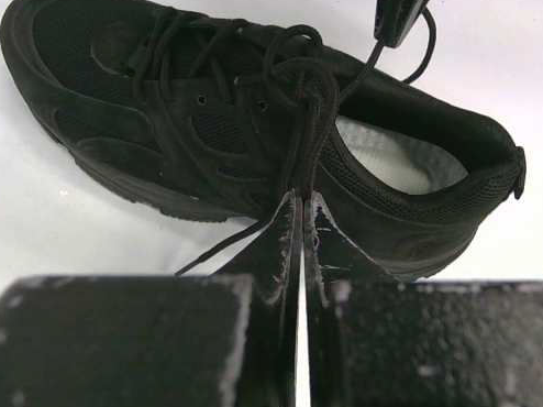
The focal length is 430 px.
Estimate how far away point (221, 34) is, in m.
0.189
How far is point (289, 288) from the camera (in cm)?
7.3
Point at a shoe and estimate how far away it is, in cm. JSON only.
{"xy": [200, 117], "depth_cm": 19.7}
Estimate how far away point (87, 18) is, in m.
0.214
